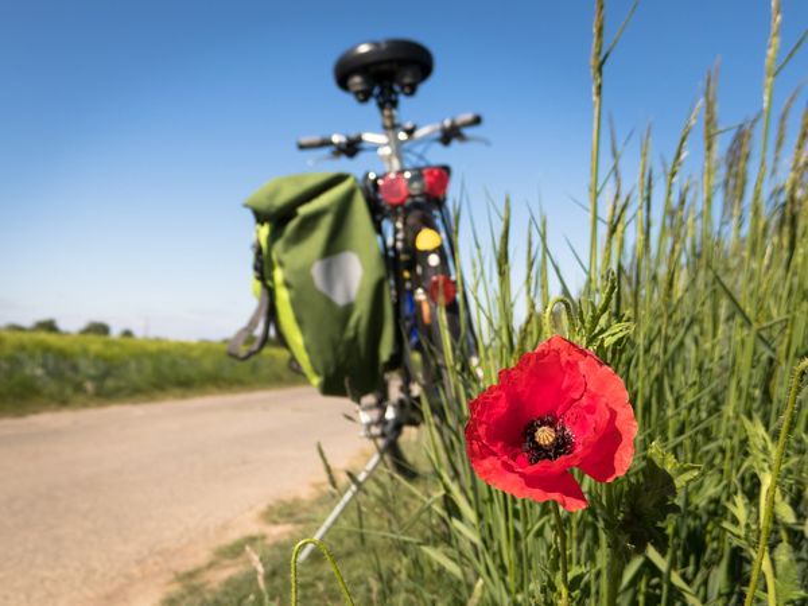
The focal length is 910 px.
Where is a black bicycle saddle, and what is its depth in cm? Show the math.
Location: (383, 66)
Opposite edges: (334, 74), (431, 61)
Apparent size = sqrt((431 - 334)^2 + (74 - 61)^2) = 98 px
Actual size: about 23.0 cm
Distance from the camera = focal length * actual size / apparent size = 910 * 23.0 / 98 = 213.6 cm
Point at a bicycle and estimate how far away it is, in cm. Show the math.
Location: (407, 245)
Opposite edges: (399, 39), (411, 472)
Apparent size = sqrt((411 - 399)^2 + (472 - 39)^2) = 433 px
Actual size: about 89.6 cm
Distance from the camera = focal length * actual size / apparent size = 910 * 89.6 / 433 = 188.3 cm
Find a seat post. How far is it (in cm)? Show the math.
Location: (389, 125)
Opposite edges: (385, 82), (393, 170)
Apparent size = sqrt((393 - 385)^2 + (170 - 82)^2) = 88 px
Actual size: about 21.4 cm
Distance from the camera = focal length * actual size / apparent size = 910 * 21.4 / 88 = 221.3 cm
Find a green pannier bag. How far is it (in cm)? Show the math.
Location: (322, 283)
Opposite edges: (298, 175), (349, 396)
Apparent size = sqrt((349 - 298)^2 + (396 - 175)^2) = 227 px
Actual size: about 43.8 cm
Distance from the camera = focal length * actual size / apparent size = 910 * 43.8 / 227 = 175.6 cm
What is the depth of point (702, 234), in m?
1.252
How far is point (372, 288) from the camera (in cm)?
177.1
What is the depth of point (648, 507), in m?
0.914
